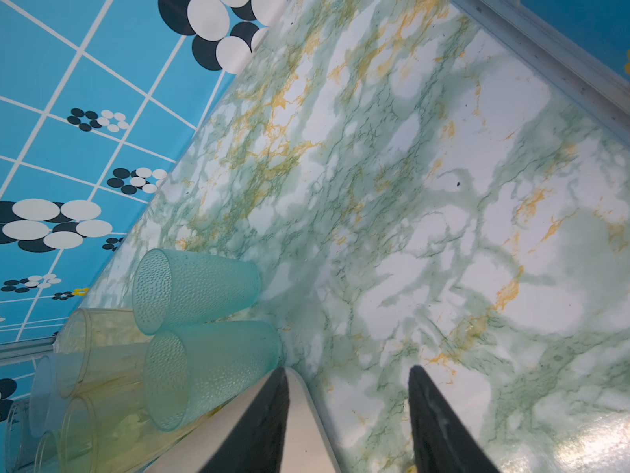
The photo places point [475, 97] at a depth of 22.0 centimeters.
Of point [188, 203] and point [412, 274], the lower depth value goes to point [412, 274].
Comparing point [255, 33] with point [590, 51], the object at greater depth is point [255, 33].
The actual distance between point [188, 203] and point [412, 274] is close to 40.2 centimeters.
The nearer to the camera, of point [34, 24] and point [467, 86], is point [467, 86].
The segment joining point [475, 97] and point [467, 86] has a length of 1.4 centimeters.
